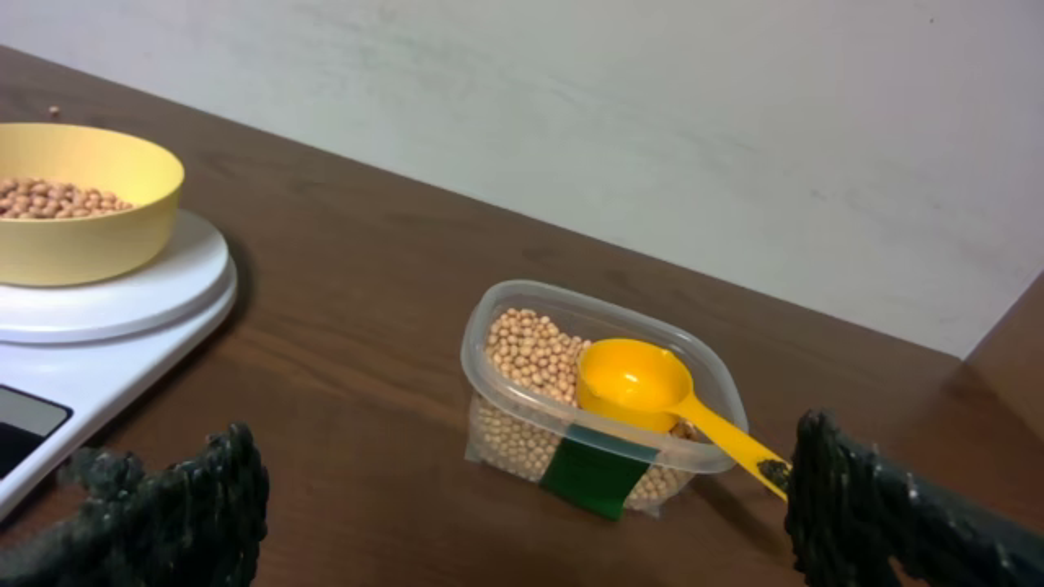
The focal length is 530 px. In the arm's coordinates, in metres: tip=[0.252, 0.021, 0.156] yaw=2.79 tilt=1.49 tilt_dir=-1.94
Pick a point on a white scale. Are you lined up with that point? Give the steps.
White scale: pixel (95, 336)
Spot straight below the gripper: below the image
Gap right in the image ≈ -0.187 m
Gap up in the image ≈ 0.151 m
Image right, in the arm's axes = (cos(yaw), sin(yaw)) = (cos(2.79), sin(2.79)) = (-0.939, 0.344)
Image up, in the arm's axes = (-sin(yaw), cos(yaw)) = (-0.344, -0.939)
Move = gap right · image right + gap up · image up = -0.187 · (-0.939, 0.344) + 0.151 · (-0.344, -0.939) = (0.124, -0.206) m
Goal = tip + move = (0.252, 0.021) + (0.124, -0.206) = (0.376, -0.185) m
Distance to move = √(0.124² + (-0.206)²) = 0.240 m
Lined up (within 0.02 m)? 0.240 ≥ 0.02, so no
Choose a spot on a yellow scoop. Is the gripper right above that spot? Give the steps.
Yellow scoop: pixel (637, 380)
Spot straight below the gripper: below the image
Gap right in the image ≈ 0.097 m
Gap up in the image ≈ 0.179 m
Image right, in the arm's axes = (cos(yaw), sin(yaw)) = (cos(2.79), sin(2.79)) = (-0.939, 0.344)
Image up, in the arm's axes = (-sin(yaw), cos(yaw)) = (-0.344, -0.939)
Move = gap right · image right + gap up · image up = 0.097 · (-0.939, 0.344) + 0.179 · (-0.344, -0.939) = (-0.153, -0.135) m
Goal = tip + move = (0.252, 0.021) + (-0.153, -0.135) = (0.099, -0.114) m
Distance to move = √((-0.153)² + (-0.135)²) = 0.204 m
Lined up (within 0.02 m)? 0.204 ≥ 0.02, so no
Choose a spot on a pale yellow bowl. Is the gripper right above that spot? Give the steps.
Pale yellow bowl: pixel (67, 251)
Spot straight below the gripper: below the image
Gap right in the image ≈ -0.198 m
Gap up in the image ≈ 0.156 m
Image right, in the arm's axes = (cos(yaw), sin(yaw)) = (cos(2.79), sin(2.79)) = (-0.939, 0.344)
Image up, in the arm's axes = (-sin(yaw), cos(yaw)) = (-0.344, -0.939)
Move = gap right · image right + gap up · image up = -0.198 · (-0.939, 0.344) + 0.156 · (-0.344, -0.939) = (0.132, -0.215) m
Goal = tip + move = (0.252, 0.021) + (0.132, -0.215) = (0.384, -0.194) m
Distance to move = √(0.132² + (-0.215)²) = 0.252 m
Lined up (within 0.02 m)? 0.252 ≥ 0.02, so no
